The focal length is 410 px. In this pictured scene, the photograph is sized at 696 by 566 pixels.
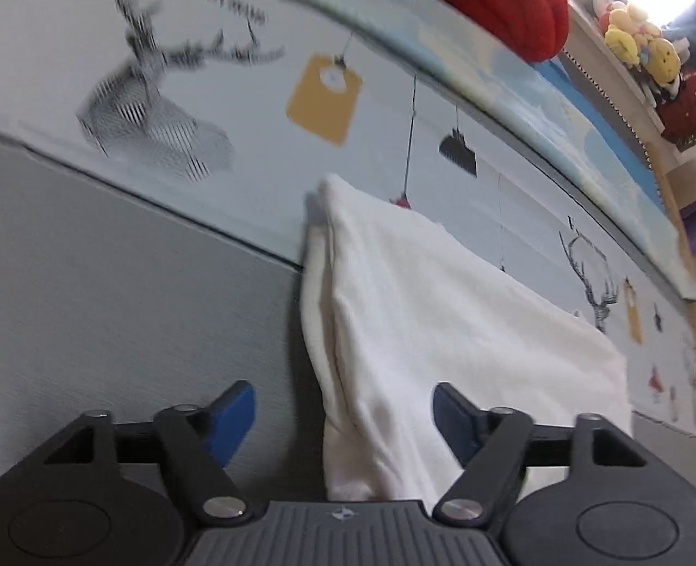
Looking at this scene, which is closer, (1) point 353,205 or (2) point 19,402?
(2) point 19,402

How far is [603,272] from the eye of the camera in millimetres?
565

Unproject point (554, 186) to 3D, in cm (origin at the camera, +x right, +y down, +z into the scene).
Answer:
(32.4, -15.2, 56.4)

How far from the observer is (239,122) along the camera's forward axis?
297 mm

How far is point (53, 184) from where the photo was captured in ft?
0.671

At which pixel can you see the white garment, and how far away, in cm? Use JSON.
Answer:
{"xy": [439, 309], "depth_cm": 30.6}

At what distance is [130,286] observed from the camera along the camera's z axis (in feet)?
0.707

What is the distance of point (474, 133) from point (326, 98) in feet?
0.732

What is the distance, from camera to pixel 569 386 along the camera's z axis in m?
0.382

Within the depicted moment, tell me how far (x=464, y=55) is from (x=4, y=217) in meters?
0.625

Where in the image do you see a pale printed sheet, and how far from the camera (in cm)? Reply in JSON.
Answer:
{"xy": [249, 92], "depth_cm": 31.3}

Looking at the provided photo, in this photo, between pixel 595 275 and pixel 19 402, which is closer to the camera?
pixel 19 402

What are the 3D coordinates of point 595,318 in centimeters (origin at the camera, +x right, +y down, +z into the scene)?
(35.3, 4.9, 49.8)

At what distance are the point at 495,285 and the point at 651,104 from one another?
1400 millimetres

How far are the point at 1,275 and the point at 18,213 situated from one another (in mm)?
42

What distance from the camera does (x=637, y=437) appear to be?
482 millimetres

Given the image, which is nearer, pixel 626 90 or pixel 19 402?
pixel 19 402

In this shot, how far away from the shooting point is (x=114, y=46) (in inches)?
10.07

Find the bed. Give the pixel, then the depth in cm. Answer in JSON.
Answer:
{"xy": [58, 320], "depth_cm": 18.6}

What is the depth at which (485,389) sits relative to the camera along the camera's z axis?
31.5 cm
